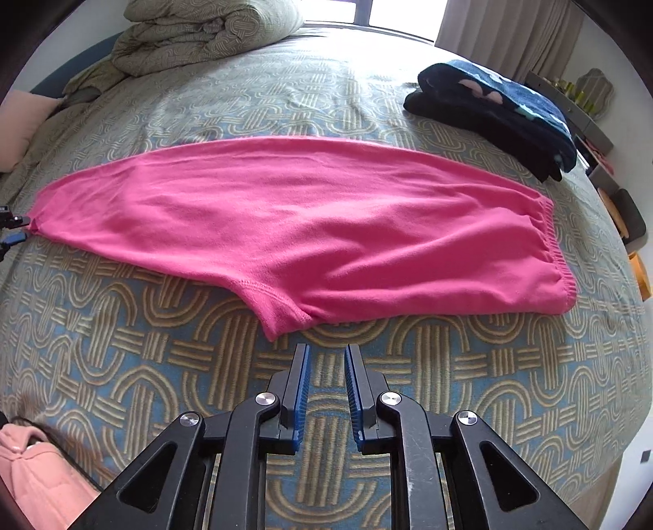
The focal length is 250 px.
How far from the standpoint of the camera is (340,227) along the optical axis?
0.173m

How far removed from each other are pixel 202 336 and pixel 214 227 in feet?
0.273

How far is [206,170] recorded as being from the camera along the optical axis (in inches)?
8.61

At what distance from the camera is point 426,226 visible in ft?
0.591

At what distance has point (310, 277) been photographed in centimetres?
15.8

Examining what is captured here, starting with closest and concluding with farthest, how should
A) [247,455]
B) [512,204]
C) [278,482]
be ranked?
1. [247,455]
2. [278,482]
3. [512,204]

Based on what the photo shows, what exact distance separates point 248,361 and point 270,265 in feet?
0.203

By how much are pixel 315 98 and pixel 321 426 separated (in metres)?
0.403

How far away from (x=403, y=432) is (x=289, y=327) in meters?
0.098

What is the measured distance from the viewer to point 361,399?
0.267ft

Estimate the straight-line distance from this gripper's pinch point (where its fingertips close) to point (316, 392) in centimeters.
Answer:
3.1

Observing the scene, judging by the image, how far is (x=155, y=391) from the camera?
0.132 meters

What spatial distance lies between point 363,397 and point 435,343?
0.097 metres

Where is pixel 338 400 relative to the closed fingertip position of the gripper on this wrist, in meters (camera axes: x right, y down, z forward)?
(0.005, 0.031, 0.011)

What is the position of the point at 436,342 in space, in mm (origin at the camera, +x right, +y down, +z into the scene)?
(74, 38, 158)

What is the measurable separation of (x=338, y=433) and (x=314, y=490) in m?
0.042

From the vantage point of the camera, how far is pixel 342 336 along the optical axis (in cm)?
15.8

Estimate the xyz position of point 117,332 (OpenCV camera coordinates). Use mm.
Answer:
(-167, 36, 146)

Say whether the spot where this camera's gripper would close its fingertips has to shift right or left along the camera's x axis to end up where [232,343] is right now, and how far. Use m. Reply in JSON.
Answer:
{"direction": "left", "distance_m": 0.063}

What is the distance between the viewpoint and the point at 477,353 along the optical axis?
156 mm

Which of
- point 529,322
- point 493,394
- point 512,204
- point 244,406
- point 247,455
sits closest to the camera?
point 247,455

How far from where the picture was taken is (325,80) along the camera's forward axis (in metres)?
0.340

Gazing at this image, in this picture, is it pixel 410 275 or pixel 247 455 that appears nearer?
pixel 247 455

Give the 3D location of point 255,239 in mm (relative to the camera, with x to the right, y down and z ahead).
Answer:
(-51, -33, 170)

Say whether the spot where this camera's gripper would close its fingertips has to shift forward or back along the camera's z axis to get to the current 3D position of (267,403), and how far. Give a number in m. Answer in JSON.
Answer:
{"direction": "back", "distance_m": 0.053}

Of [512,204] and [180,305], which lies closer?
[180,305]

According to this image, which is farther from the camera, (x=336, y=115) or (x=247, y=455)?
(x=336, y=115)
